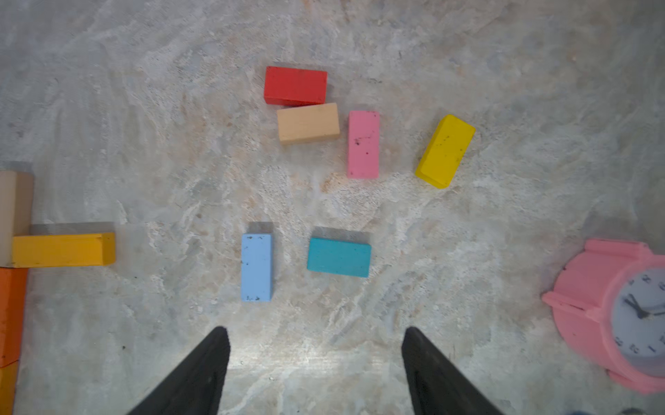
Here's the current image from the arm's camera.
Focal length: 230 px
Question: How far must the end effector travel sideways and vertically to aim directly at the pink block at (363, 120) (centimetres)? Tell me briefly.
Answer: 4.3cm right and 5.8cm up.

Question: Which one is closer to the fingertips here, the light-blue block at (257, 242) or the short yellow block at (45, 249)? Tell me briefly.
Answer: The light-blue block.

Question: How much more forward travel do the fingers need to be level with the pink block at (363, 120) (centimetres)? Tell me briefly.
Answer: Close to 17.9cm.

